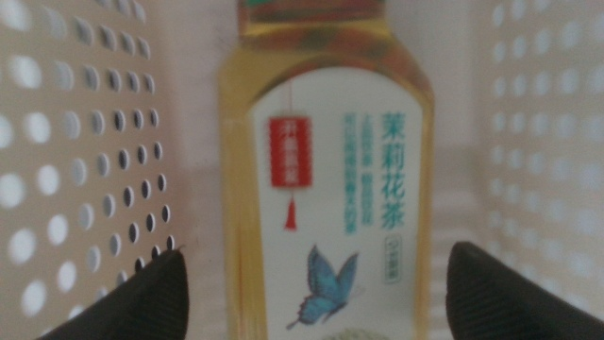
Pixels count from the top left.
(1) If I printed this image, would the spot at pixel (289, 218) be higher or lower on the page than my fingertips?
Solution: higher
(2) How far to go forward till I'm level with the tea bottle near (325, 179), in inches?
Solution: 1.1
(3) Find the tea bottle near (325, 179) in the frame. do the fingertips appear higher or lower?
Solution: lower
